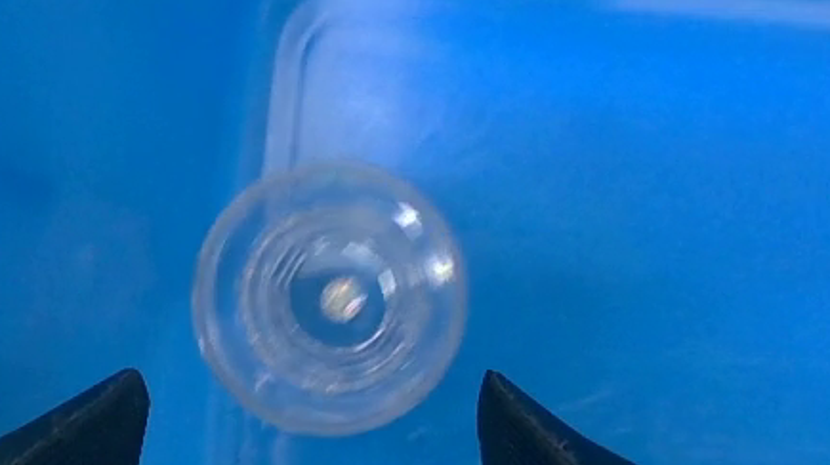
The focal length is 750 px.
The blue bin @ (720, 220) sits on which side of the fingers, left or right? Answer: Looks like right.
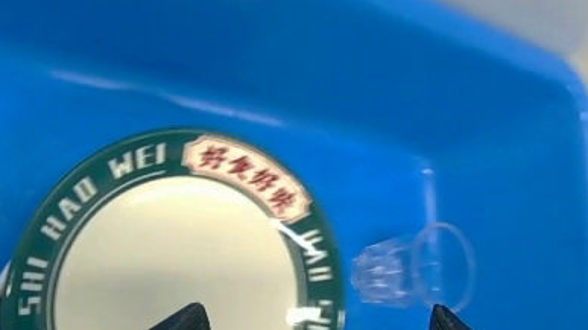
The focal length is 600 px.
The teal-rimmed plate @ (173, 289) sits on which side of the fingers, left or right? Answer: Looks like left.
